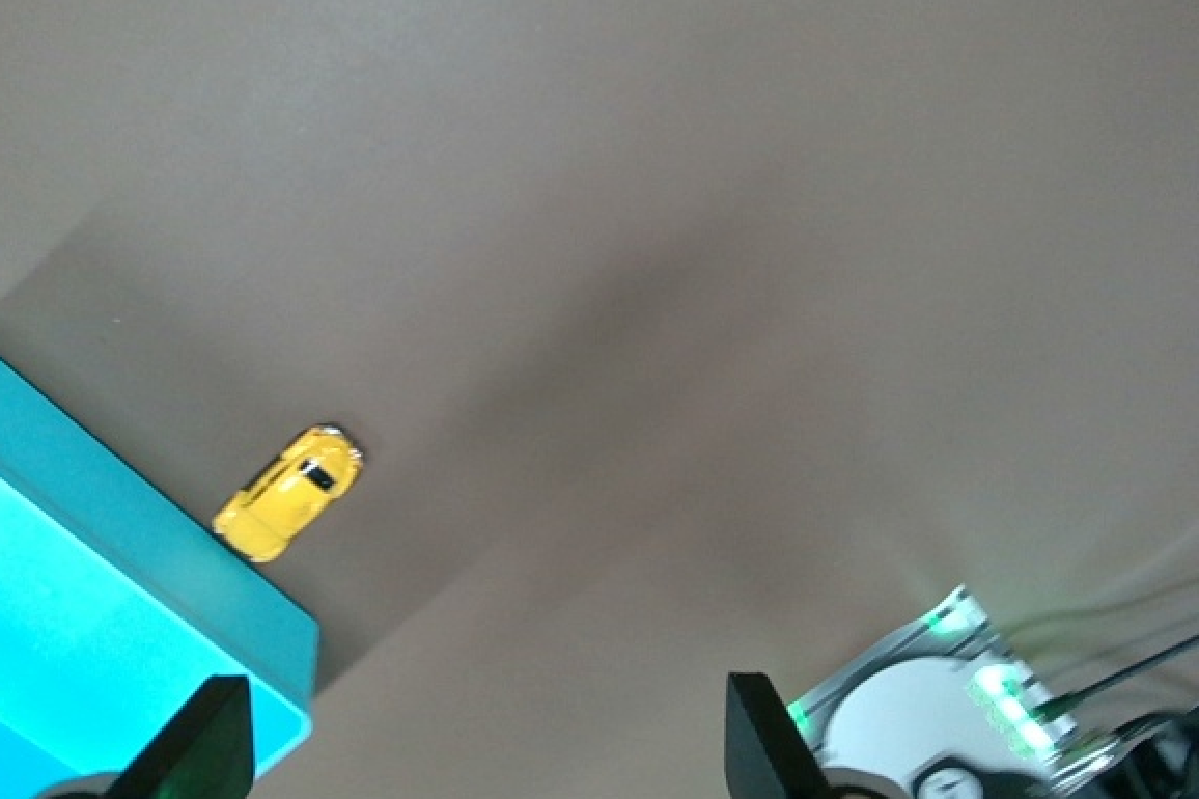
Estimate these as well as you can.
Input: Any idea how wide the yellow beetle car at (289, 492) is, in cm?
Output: 4.5 cm, roughly.
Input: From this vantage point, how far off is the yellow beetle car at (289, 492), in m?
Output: It's 0.522 m away.
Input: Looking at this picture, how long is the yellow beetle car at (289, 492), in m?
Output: Somewhere around 0.107 m.
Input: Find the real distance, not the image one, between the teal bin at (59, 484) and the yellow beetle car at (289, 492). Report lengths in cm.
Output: Looks like 13.0 cm.
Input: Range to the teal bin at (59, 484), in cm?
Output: I'd say 45.4 cm.
